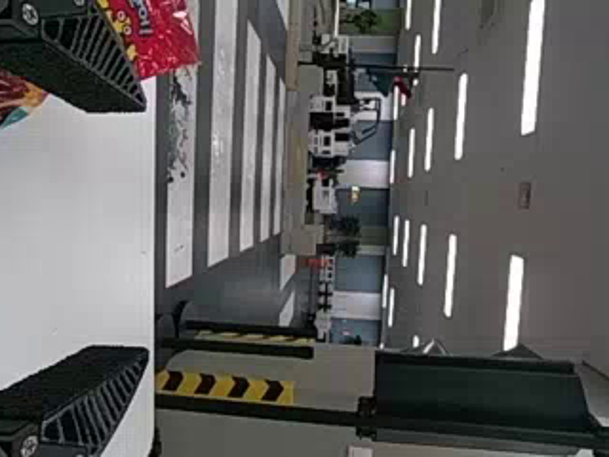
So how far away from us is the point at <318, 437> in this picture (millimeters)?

~2244 millimeters.

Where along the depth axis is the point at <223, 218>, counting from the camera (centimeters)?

~349.5 centimeters.

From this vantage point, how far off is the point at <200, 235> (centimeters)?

~295.3 centimeters.

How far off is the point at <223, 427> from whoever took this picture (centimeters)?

~230.4 centimeters.

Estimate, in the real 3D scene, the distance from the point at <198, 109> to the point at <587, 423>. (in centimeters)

~262.9 centimeters.

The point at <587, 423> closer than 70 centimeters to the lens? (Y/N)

N.

